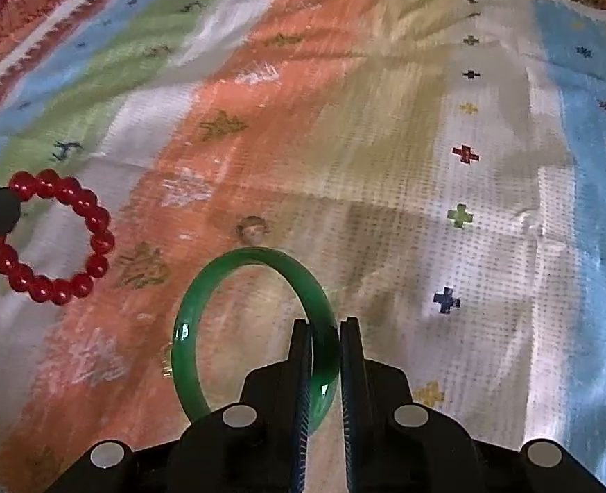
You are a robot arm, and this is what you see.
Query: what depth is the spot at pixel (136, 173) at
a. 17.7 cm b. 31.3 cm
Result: b. 31.3 cm
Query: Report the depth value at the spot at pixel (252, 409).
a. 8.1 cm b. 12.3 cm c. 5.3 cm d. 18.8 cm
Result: a. 8.1 cm
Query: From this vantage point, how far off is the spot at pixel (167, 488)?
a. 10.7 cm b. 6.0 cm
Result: b. 6.0 cm
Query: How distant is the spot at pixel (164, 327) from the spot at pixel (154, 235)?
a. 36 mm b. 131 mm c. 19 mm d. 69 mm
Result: d. 69 mm
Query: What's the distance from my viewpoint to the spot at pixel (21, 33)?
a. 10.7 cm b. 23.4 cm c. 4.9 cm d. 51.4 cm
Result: d. 51.4 cm
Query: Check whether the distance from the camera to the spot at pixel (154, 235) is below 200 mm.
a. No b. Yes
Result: a. No
